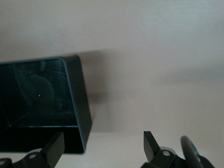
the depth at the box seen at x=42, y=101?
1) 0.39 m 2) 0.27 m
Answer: 1
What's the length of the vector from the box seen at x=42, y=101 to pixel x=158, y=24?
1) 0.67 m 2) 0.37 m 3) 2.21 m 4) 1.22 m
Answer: 2
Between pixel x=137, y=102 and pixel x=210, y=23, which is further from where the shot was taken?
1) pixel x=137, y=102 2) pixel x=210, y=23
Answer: 1
